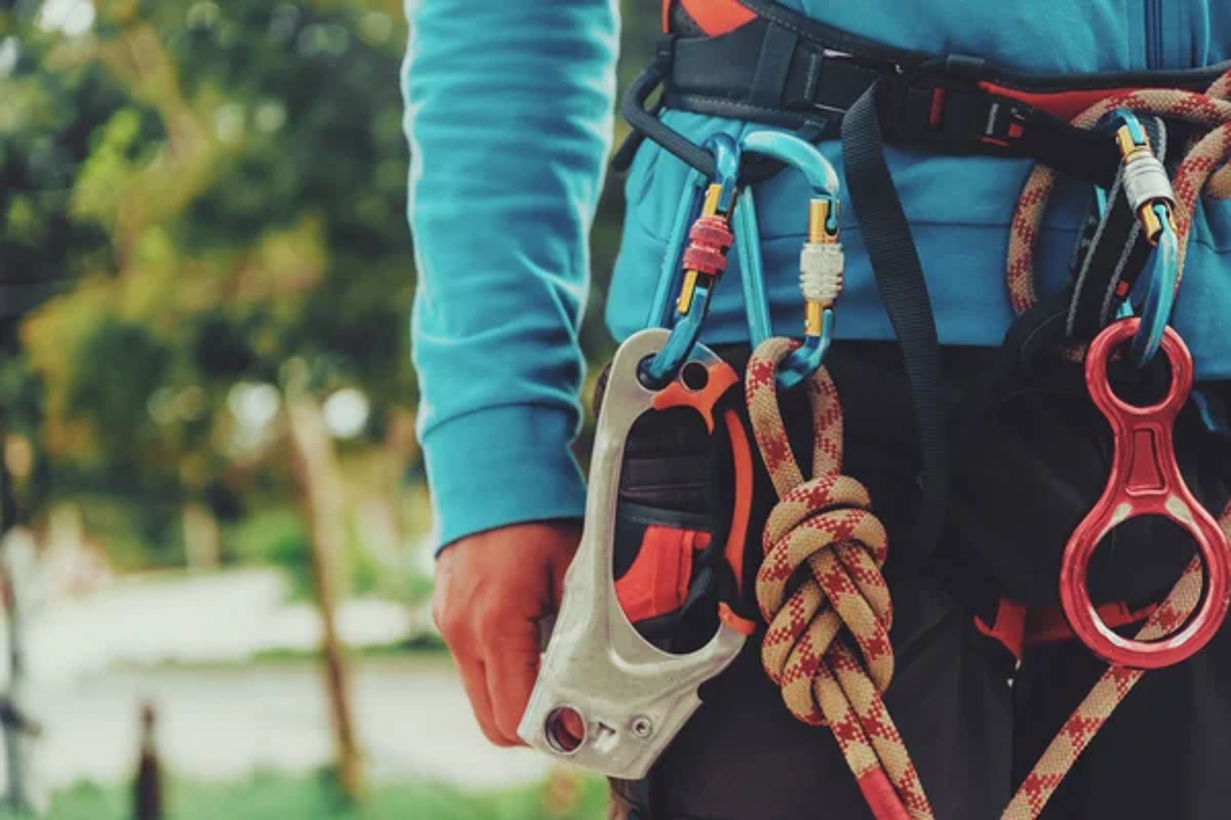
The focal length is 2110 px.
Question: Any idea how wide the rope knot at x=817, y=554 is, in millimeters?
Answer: around 54 millimeters

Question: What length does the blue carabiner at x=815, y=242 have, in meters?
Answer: around 0.110 meters

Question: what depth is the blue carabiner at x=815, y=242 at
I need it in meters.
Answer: around 0.920 meters

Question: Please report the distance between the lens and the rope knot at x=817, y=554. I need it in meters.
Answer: around 0.907 meters

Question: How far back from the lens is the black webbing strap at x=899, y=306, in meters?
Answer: around 0.918 meters

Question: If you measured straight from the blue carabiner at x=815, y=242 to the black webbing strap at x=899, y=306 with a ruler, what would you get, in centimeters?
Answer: around 4.6 centimeters

